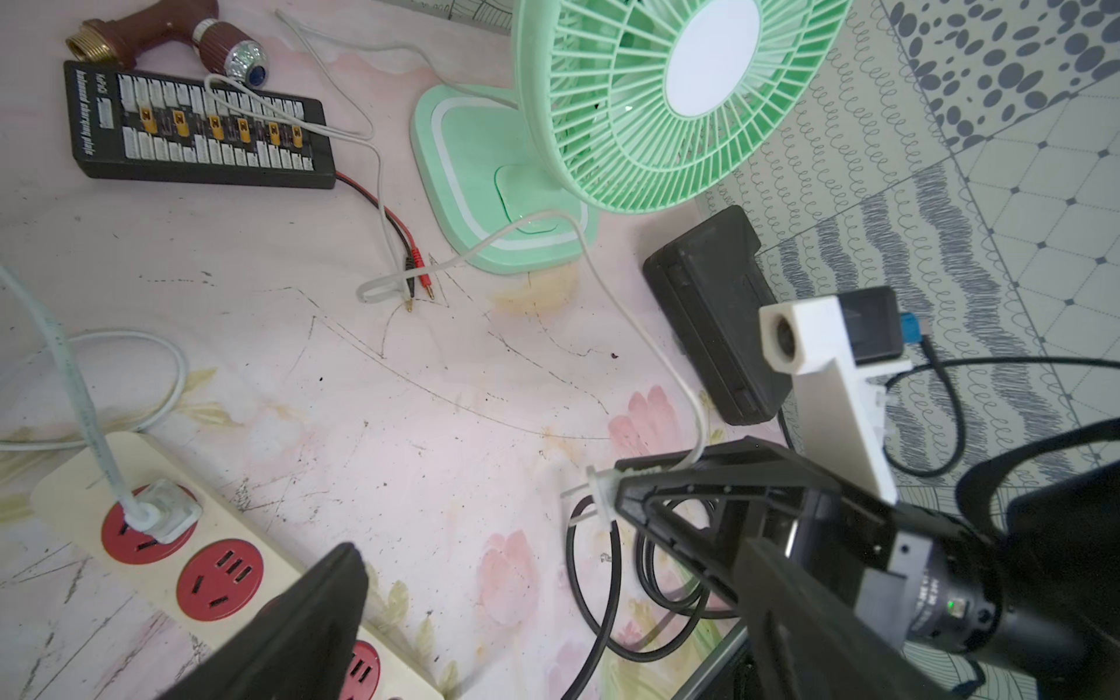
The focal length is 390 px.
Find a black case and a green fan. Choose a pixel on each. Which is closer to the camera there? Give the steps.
Black case: at (706, 280), depth ~ 46.7 cm
Green fan: at (659, 86), depth ~ 23.0 cm
Comparison: 23.0 < 46.7
Answer: green fan
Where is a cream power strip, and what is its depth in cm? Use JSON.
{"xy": [212, 577], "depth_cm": 21.3}
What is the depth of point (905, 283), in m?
0.50
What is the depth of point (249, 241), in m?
0.29
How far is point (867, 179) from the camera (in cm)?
51.1
